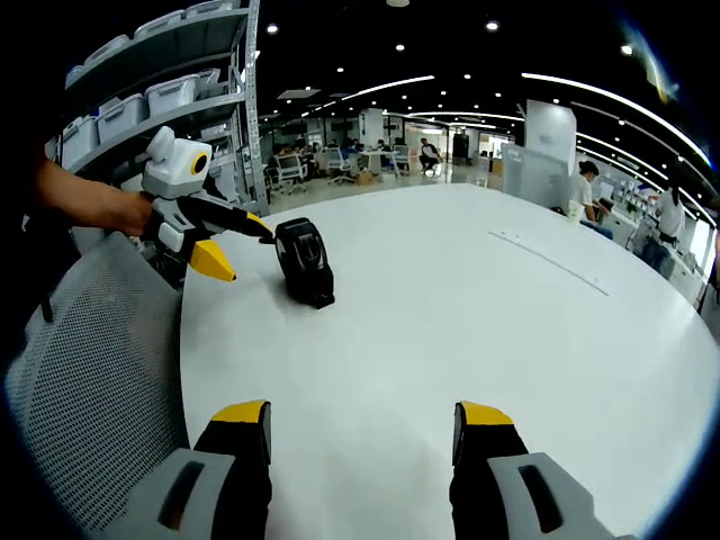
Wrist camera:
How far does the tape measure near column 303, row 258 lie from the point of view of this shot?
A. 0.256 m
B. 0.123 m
A
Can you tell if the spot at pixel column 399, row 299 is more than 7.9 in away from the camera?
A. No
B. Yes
B
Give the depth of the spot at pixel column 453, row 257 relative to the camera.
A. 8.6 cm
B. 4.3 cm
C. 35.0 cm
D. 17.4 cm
C
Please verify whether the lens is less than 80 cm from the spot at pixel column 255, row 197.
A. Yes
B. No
B
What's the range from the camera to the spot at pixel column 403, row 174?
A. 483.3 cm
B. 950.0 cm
A
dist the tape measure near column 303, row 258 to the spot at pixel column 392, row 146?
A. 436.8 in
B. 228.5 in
B
